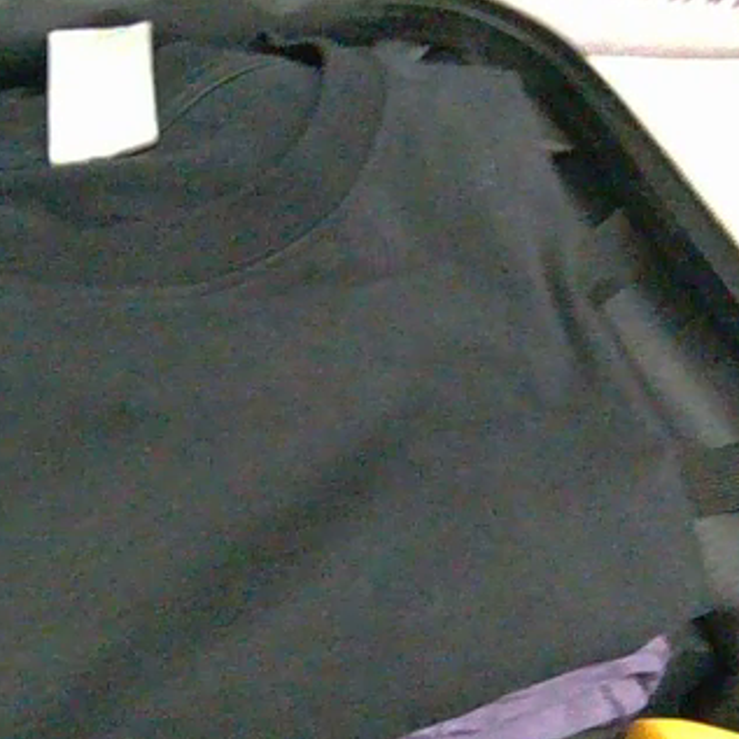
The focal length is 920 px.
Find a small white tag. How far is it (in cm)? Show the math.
Location: (103, 92)
Endpoints: (46, 96), (156, 90)
Size in pixels = sqrt((156 - 46)^2 + (96 - 90)^2) = 110 px
True size: about 3.2 cm
Distance = focal length * true size / size in pixels = 920 * 3.2 / 110 = 26.8 cm
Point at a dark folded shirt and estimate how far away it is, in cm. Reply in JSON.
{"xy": [166, 469], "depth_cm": 21.6}
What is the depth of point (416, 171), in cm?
26.8
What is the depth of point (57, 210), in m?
0.251
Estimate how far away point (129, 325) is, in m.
0.237
